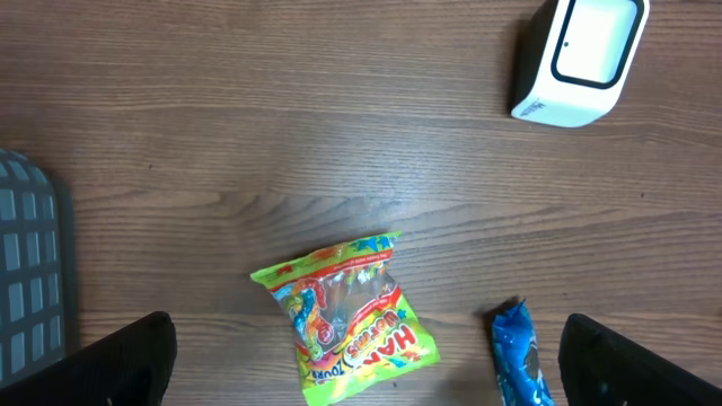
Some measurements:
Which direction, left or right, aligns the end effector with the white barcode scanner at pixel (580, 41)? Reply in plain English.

Compared with the jaws, the white barcode scanner at pixel (580, 41) is off to the right.

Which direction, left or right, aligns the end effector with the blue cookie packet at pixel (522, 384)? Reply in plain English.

Compared with the jaws, the blue cookie packet at pixel (522, 384) is off to the right.

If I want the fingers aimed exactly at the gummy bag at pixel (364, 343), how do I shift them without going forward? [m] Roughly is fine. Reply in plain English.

To point right at the gummy bag at pixel (364, 343), I need to shift 0.00 m to the right and 0.20 m down.

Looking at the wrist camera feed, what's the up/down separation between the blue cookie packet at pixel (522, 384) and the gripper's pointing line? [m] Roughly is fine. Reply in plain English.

For the arm to point straight at the blue cookie packet at pixel (522, 384), its up/down shift in the gripper's own frame is 0.25 m down.

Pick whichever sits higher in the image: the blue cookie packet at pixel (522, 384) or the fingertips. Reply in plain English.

In the image, the fingertips appear higher than the blue cookie packet at pixel (522, 384).

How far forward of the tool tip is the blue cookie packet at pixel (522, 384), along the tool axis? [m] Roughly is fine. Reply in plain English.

The axial distance from the jaws to the blue cookie packet at pixel (522, 384) is 0.17 m.

